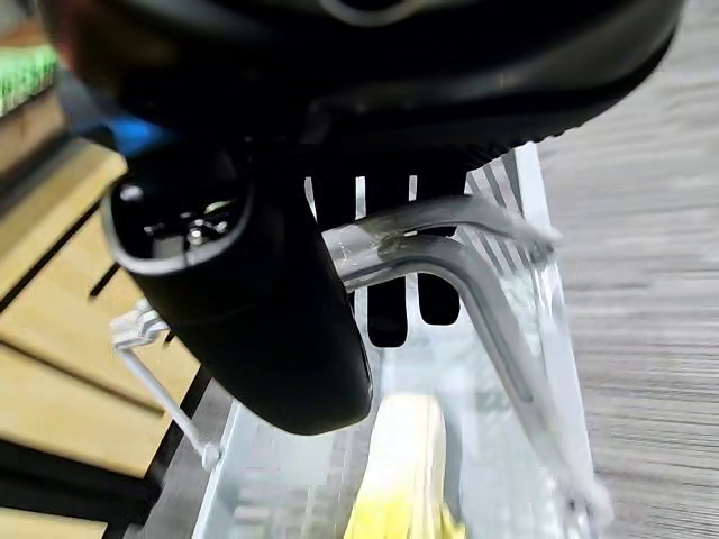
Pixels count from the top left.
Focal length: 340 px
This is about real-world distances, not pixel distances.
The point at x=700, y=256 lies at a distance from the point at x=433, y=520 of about 74.9 centimeters.
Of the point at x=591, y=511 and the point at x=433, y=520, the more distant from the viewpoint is the point at x=433, y=520.
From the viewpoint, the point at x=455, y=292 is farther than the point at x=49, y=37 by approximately 7.5 centimeters.
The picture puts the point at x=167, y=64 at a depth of 4.3 centimeters.
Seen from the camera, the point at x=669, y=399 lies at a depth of 52.4 centimeters.
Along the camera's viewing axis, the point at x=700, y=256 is 64.5 centimeters out.
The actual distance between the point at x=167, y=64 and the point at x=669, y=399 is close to 73.2 centimeters.
